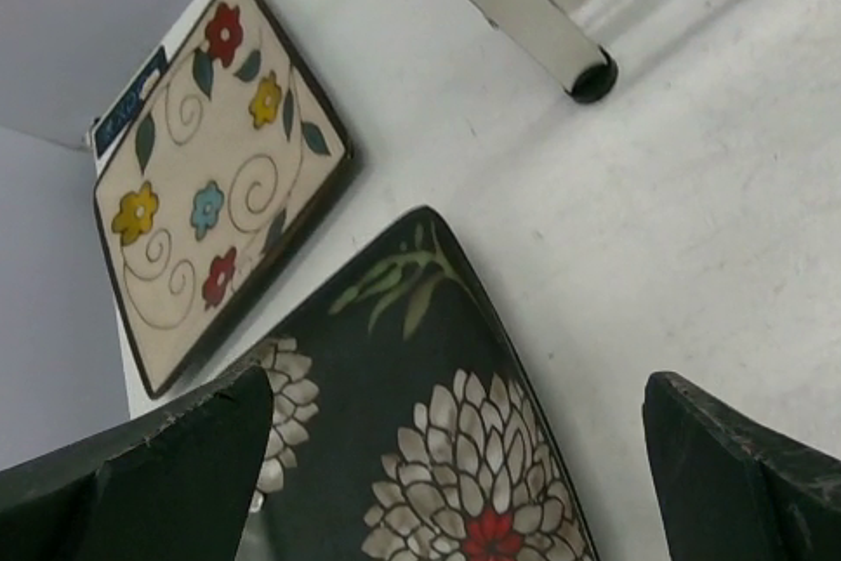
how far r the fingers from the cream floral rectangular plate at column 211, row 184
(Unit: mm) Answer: It measures 347 millimetres.
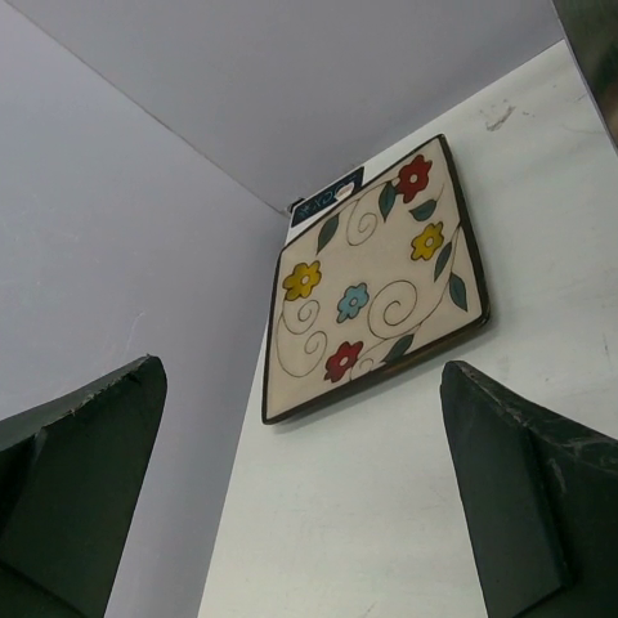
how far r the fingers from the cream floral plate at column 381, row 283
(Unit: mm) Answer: It measures 268 millimetres.
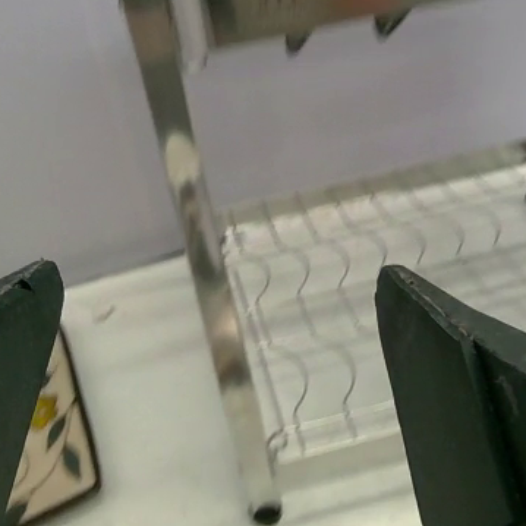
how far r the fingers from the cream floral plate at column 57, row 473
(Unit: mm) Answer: It measures 385 millimetres.
